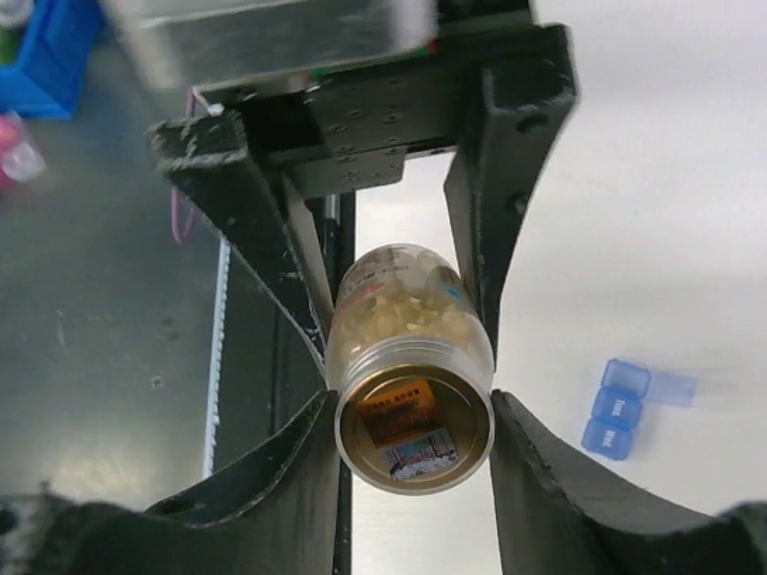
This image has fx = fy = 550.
What is the Euclidean distance from the gripper fingertips to the bottle at x=408, y=357? A rough figure will do.

2 cm

